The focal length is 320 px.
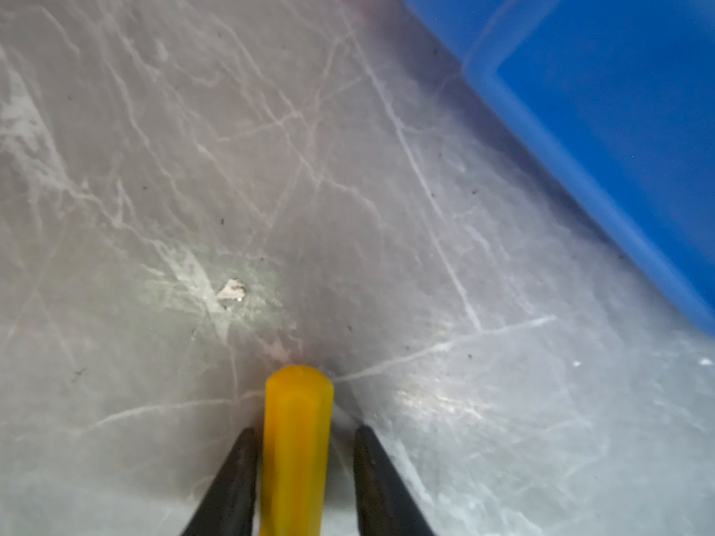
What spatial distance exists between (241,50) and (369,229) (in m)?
0.054

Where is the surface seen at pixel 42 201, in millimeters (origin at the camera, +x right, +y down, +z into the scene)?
(-88, -17, 77)

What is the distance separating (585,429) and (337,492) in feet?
0.250

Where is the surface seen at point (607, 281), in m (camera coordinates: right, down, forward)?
(0.066, 0.003, 0.098)

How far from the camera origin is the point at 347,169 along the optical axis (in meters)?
0.086

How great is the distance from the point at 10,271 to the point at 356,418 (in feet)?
0.359

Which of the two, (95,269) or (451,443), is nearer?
(95,269)

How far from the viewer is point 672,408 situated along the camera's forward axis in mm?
109

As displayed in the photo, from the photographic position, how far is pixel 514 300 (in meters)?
0.097

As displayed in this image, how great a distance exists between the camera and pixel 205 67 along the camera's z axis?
0.077 m

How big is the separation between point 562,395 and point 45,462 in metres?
0.160

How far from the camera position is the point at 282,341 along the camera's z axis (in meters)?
0.092

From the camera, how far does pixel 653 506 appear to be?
0.115 meters

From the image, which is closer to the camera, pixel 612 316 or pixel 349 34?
pixel 349 34

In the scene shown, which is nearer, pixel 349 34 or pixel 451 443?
pixel 349 34

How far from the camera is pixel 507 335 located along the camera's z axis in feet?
0.325

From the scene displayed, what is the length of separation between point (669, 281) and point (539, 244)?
0.027 meters

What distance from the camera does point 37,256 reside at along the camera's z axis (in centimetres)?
7.9

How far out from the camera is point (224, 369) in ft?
0.300

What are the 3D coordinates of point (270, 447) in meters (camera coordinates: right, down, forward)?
(-0.023, 0.044, 0.082)

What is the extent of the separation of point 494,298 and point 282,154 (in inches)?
2.73
